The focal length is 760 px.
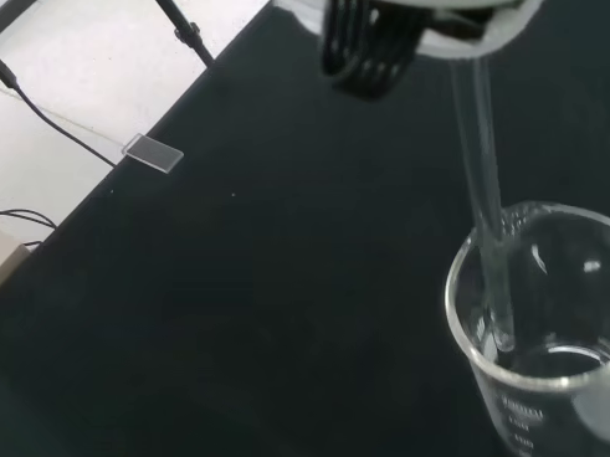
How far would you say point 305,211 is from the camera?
430mm

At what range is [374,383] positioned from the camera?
354mm

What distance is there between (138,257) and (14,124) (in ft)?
5.131

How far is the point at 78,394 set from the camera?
0.407 metres

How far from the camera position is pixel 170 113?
52.0 cm

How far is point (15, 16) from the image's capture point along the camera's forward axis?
215.5 centimetres

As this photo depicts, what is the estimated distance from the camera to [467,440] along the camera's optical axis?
0.325m

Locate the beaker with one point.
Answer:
(555, 339)

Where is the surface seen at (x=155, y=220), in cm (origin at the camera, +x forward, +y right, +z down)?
(46.5, -9.0, -0.5)

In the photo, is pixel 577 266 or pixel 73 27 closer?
pixel 577 266

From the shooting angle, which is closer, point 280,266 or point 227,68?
point 280,266

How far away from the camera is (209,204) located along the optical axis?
0.459 metres

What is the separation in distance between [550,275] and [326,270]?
0.144 m

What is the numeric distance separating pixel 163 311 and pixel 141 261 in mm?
42

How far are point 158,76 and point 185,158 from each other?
1371 millimetres

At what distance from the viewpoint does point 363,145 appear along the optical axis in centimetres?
44.6

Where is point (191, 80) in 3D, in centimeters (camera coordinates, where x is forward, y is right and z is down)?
(174.5, -25.8, -34.0)

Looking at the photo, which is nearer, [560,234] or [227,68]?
[560,234]
